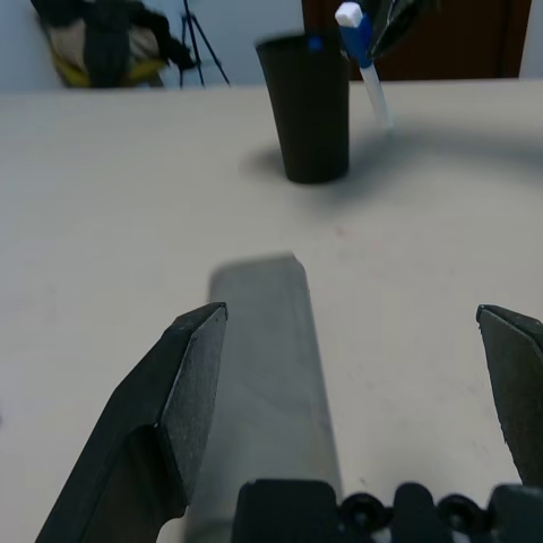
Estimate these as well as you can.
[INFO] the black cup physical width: 6 cm
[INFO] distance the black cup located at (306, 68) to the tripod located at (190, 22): 198 cm
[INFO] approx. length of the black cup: 13 cm
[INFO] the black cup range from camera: 33 cm
